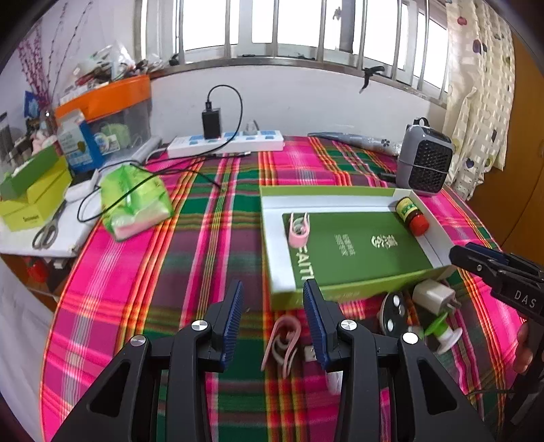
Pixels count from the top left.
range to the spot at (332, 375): 4.7 inches
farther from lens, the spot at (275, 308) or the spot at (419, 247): the spot at (419, 247)
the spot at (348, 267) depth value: 8.3 inches
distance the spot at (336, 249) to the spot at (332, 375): 5.5 inches
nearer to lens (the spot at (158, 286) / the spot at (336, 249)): the spot at (158, 286)
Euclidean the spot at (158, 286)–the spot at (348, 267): 7.9 inches
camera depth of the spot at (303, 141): 19.0 inches
